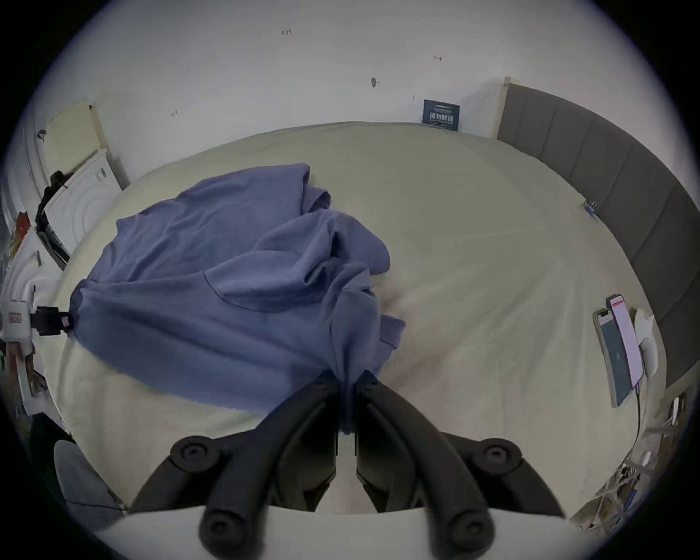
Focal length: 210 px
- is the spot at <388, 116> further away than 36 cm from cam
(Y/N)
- Y
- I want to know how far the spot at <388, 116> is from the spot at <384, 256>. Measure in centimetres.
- 88.9 cm
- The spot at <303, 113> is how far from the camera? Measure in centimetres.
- 70.1 cm
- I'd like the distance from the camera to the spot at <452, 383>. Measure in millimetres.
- 140 mm
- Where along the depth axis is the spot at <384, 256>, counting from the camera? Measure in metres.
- 0.188 m
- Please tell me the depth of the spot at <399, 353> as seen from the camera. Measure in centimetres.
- 15.8 cm
